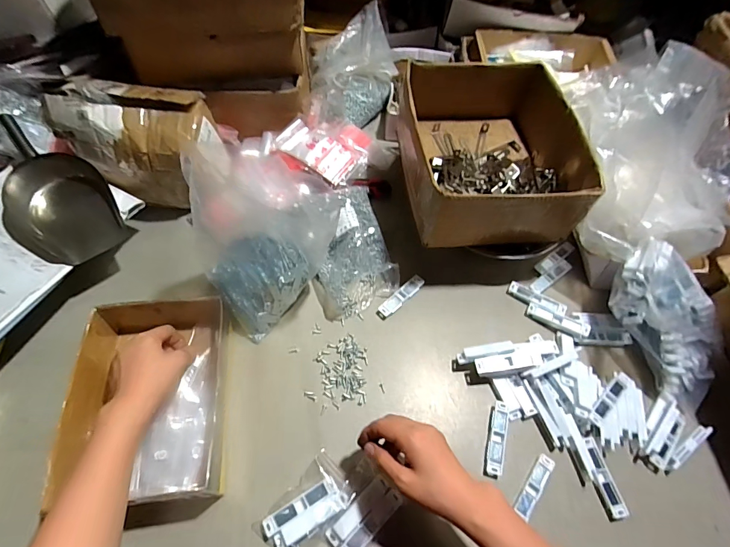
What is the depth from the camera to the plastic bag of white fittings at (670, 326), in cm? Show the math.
Edge pixels: (628, 258), (707, 391)
Actual span parallel to the image plane ≈ 23.3 cm
Span in pixels = √((707 - 628)² + (391 - 258)²) = 155 px
Focal length ≈ 390 px
Distance = focal length · actual span / span in pixels = 390 · 23.3 / 155 = 58.6 cm
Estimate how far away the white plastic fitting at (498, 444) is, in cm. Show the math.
Edge pixels: (501, 401), (492, 478)
Actual span parallel to the image plane ≈ 10.8 cm
Span in pixels = √((501 - 492)² + (478 - 401)²) = 78 px
Distance = focal length · actual span / span in pixels = 390 · 10.8 / 78 = 54.0 cm
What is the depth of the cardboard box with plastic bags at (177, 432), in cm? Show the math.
Edge pixels: (130, 302), (130, 529)
Actual span parallel to the image plane ≈ 29.4 cm
Span in pixels = 529 - 302 = 227 px
Distance = focal length · actual span / span in pixels = 390 · 29.4 / 227 = 50.5 cm
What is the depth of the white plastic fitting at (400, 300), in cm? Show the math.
Edge pixels: (378, 316), (421, 278)
Actual span parallel to the image plane ≈ 9.7 cm
Span in pixels = √((421 - 378)² + (316 - 278)²) = 57 px
Distance = focal length · actual span / span in pixels = 390 · 9.7 / 57 = 66.4 cm
